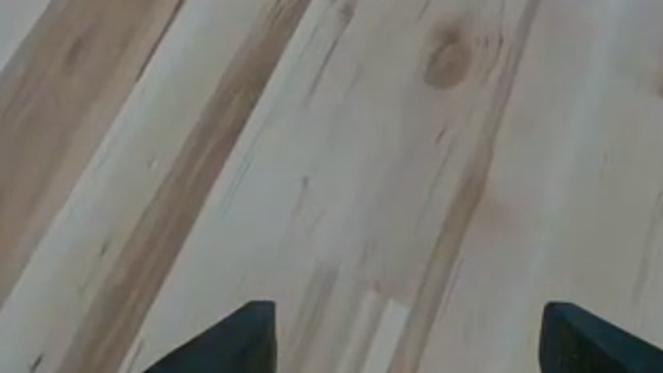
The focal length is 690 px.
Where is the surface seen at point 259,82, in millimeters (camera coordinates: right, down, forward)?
(-29, -42, 283)

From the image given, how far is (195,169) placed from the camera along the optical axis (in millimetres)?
265

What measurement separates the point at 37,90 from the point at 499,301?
0.641 feet

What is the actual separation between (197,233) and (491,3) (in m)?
0.17

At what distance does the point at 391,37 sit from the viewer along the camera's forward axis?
0.30 metres

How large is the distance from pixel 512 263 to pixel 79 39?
19.3cm

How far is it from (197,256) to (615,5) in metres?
0.23

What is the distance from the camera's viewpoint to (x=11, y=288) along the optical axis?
0.24 m

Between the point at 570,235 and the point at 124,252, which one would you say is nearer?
the point at 124,252

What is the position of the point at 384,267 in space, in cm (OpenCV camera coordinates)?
(2.1, 3.2, 26.8)

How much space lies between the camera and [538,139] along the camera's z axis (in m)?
0.30

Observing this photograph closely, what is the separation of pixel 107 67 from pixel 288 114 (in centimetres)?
7.2

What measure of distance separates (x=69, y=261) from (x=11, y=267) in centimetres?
1.9

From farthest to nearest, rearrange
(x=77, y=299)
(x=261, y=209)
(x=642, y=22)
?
(x=642, y=22)
(x=261, y=209)
(x=77, y=299)

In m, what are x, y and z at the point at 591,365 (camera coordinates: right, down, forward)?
(0.034, 0.023, 0.088)

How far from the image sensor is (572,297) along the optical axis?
0.28 m

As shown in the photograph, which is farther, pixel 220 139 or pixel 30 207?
pixel 220 139

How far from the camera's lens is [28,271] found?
24.1 cm

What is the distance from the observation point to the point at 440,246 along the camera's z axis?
0.28 meters

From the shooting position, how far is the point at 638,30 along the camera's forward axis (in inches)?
13.13

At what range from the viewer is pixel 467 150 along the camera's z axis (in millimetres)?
292

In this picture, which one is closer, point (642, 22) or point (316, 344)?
point (316, 344)

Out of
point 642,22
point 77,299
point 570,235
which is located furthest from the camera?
point 642,22
